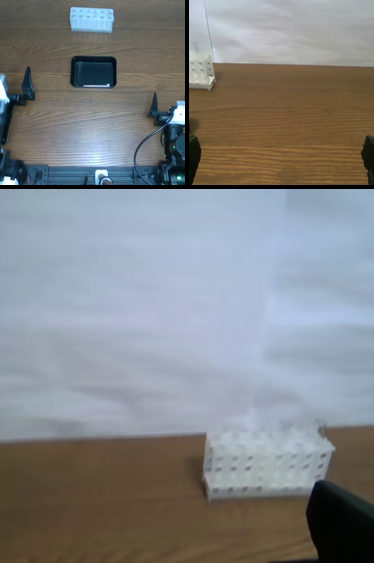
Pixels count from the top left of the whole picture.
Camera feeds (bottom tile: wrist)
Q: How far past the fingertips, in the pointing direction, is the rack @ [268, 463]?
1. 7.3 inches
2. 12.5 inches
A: 2
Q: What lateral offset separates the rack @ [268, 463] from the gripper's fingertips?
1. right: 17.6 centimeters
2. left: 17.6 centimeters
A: 1
